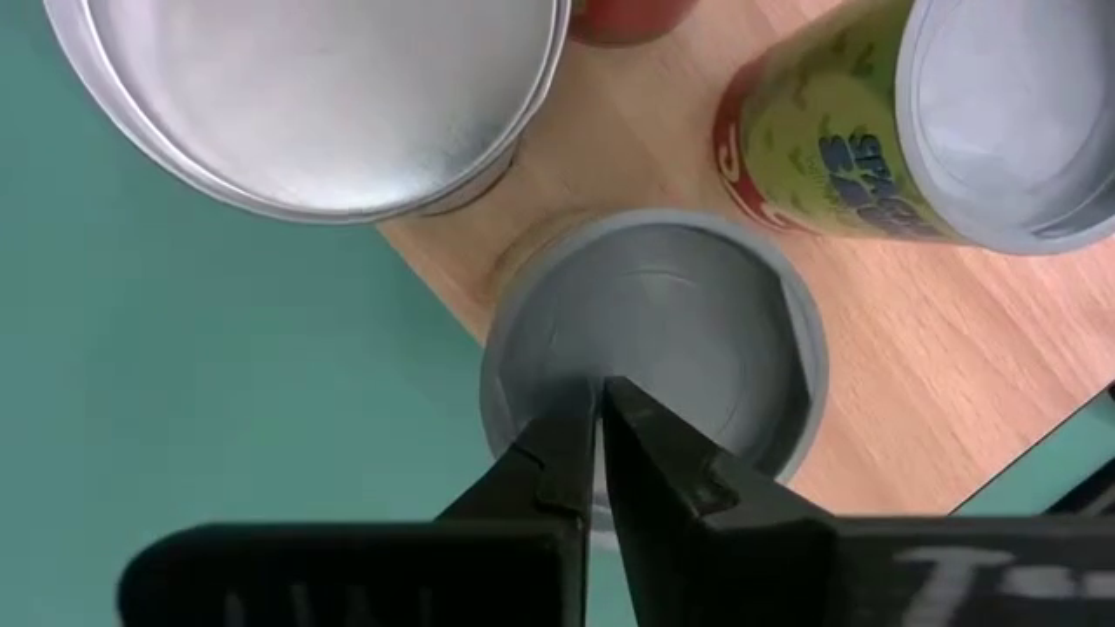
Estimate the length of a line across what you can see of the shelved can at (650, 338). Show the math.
Physical size ≈ 7.2 cm
Edge pixels: (491, 326), (826, 352)
Apparent size = √((826 − 491)² + (352 − 326)²) = 336 px
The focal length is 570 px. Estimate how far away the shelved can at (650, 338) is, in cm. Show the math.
Distance from the camera = focal length × physical size / apparent size = 570 × 7.2 / 336 = 12.2 cm
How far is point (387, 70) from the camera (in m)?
0.082
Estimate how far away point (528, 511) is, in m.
0.060
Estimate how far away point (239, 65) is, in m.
0.079
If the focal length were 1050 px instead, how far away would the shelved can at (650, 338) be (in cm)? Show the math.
Distance from the camera = focal length × physical size / apparent size = 1050 × 7.2 / 336 = 22.5 cm
